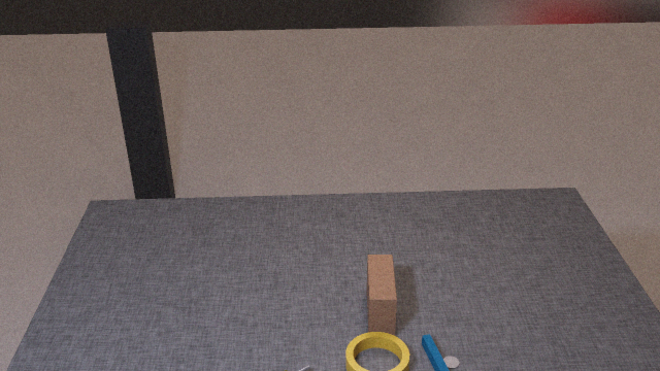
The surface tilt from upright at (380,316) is 0 degrees.
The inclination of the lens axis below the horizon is 31 degrees.
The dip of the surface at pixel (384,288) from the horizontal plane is 0 degrees.
